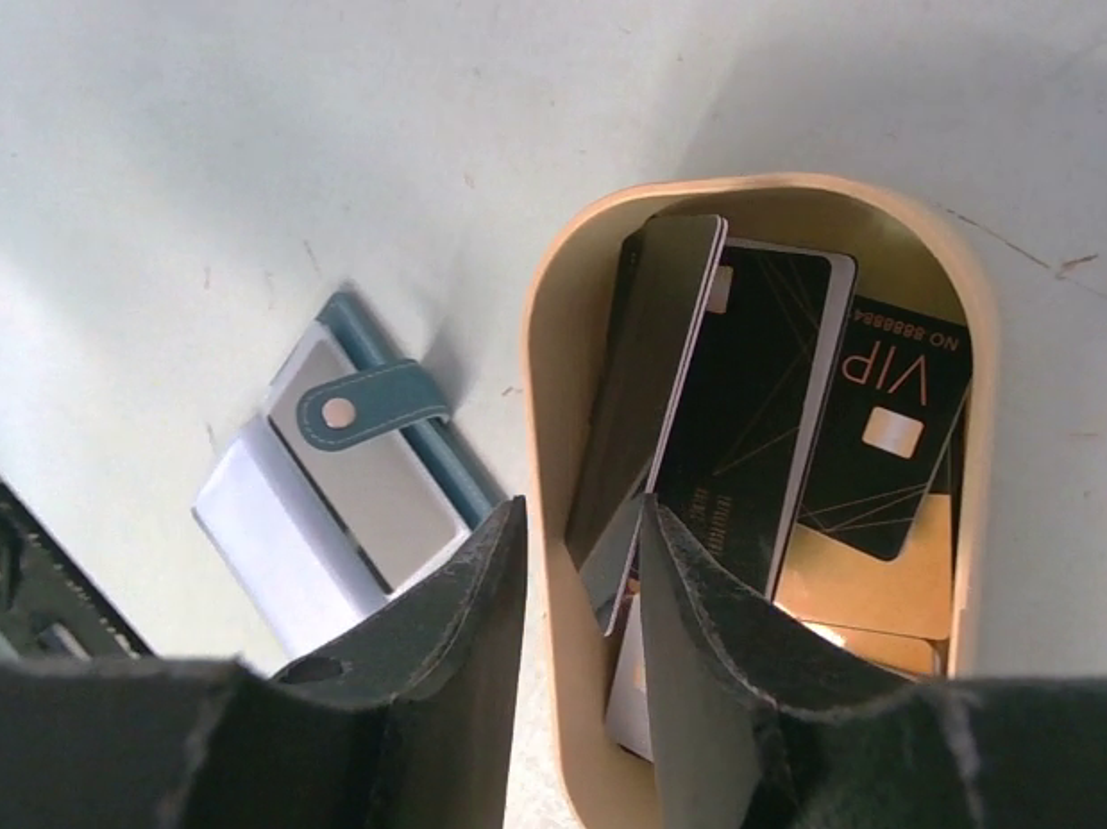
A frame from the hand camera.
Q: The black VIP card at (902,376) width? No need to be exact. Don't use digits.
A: Twenty-five millimetres
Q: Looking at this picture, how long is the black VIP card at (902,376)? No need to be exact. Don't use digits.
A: Fifty-two millimetres
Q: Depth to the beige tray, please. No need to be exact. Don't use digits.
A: One hundred fifty-eight millimetres
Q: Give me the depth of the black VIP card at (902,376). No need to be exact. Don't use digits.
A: One hundred sixty-five millimetres
